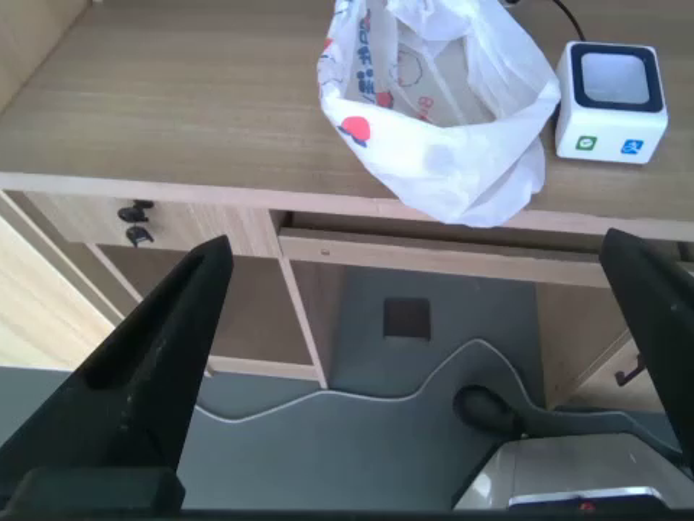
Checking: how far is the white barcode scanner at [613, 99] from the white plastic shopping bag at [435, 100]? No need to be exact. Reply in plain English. It's about 185 millimeters.
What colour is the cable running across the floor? Light grey or white
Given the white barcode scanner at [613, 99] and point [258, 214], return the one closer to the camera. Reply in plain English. The white barcode scanner at [613, 99] is closer.
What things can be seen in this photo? A plastic bag and a small boxy device on a wooden desk, with a drawer, a cable, a gripper's dark fingers and a grey floor also in view.
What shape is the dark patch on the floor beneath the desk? It is roughly square.
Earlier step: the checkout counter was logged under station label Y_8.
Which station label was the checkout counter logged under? Y_8
